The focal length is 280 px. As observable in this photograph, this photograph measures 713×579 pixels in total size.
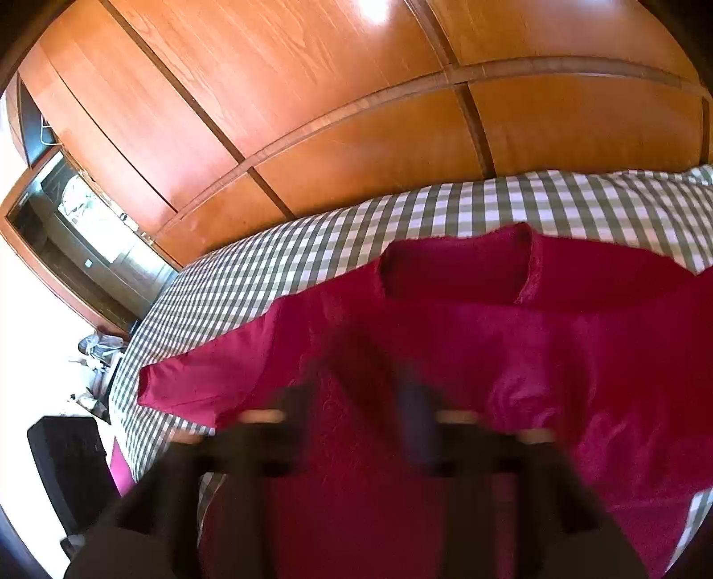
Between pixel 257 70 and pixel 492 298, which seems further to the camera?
pixel 257 70

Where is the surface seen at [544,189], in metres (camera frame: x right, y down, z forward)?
(0.210, -0.117, 0.233)

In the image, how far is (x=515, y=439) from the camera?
0.204 ft

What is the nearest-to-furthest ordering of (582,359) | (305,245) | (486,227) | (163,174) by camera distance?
1. (582,359)
2. (486,227)
3. (305,245)
4. (163,174)

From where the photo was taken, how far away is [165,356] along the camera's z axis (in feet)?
1.586

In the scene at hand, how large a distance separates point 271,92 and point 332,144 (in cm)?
13.0

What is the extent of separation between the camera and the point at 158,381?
1.258ft

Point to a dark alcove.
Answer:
(80, 214)

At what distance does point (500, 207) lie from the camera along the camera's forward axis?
0.830ft

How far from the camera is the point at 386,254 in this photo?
0.269 metres

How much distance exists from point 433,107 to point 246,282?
1.323 feet

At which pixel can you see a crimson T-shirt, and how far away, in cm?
[557, 348], 14.3 cm

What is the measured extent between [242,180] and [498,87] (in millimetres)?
482

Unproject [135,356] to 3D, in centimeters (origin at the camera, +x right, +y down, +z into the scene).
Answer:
(-66.6, 18.4, 60.5)

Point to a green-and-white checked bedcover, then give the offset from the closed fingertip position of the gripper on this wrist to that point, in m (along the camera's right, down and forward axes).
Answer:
[312, 250], offset (-0.065, -0.103, 0.262)

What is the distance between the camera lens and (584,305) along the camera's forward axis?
5.77 inches

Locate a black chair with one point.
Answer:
(67,463)

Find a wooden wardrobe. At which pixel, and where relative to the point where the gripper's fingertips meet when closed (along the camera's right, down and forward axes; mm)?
[357, 112], offset (0, -290, 186)

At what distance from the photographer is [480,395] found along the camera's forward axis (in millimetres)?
156

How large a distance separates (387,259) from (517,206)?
0.154m

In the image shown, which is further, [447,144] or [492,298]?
[447,144]

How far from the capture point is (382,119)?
0.315 m
